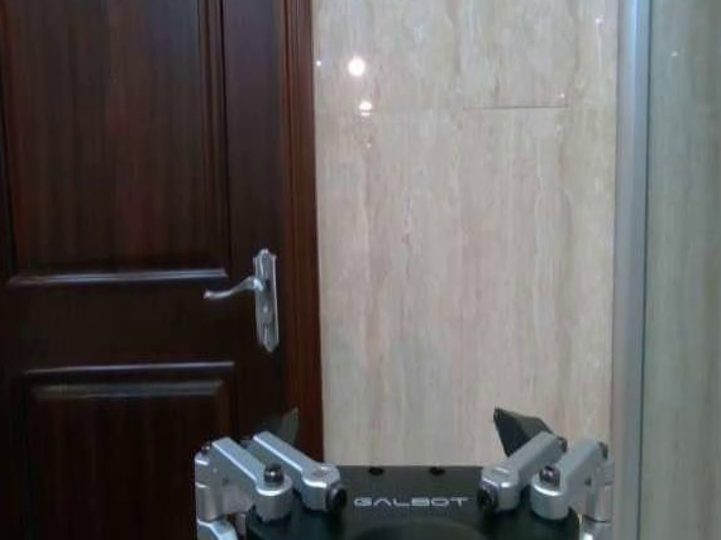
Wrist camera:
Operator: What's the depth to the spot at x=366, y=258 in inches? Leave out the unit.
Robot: 27.2
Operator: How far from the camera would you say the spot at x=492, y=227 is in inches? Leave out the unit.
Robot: 26.9
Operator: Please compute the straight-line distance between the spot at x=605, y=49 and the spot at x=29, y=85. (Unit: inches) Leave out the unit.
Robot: 41.1
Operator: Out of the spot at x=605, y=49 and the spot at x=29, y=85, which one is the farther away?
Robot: spot at x=29, y=85
